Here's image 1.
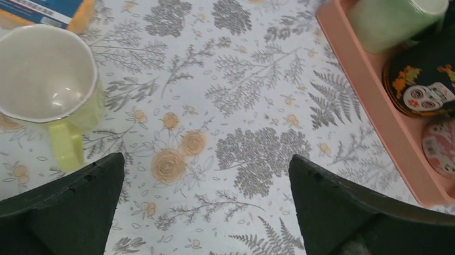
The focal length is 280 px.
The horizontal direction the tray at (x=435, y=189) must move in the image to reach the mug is left.
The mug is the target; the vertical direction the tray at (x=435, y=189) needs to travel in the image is up.
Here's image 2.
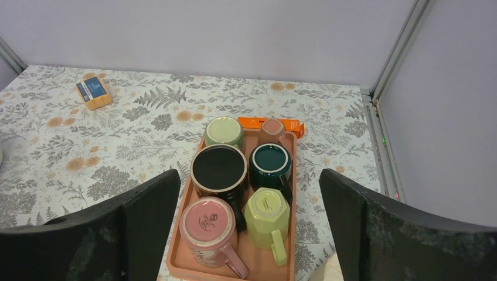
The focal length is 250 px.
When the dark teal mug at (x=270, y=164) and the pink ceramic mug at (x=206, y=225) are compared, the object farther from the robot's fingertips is the dark teal mug.
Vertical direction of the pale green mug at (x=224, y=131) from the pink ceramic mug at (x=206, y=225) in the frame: up
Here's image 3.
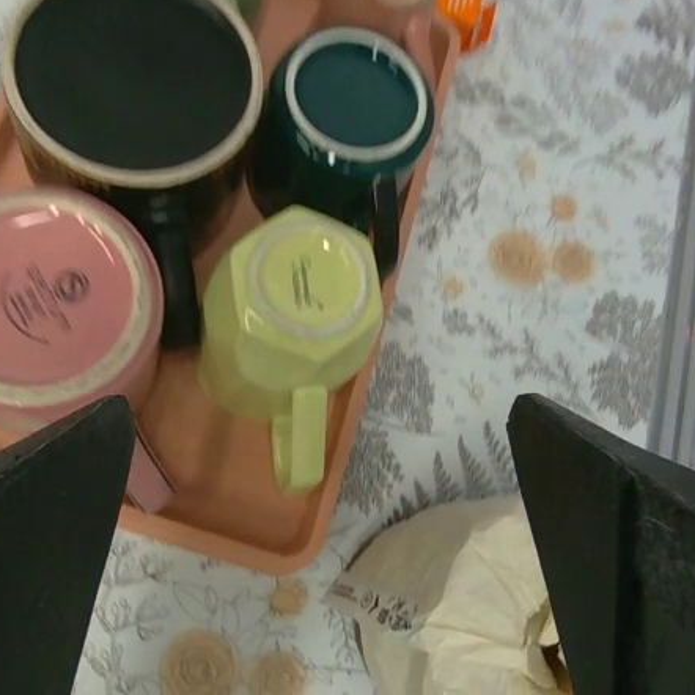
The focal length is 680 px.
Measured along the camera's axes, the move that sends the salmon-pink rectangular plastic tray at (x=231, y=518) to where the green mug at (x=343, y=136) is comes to 6 cm right, 18 cm up and 3 cm back.
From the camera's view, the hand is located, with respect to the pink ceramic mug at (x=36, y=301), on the right.
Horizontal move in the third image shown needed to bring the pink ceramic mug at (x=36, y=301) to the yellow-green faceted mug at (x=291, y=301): right.
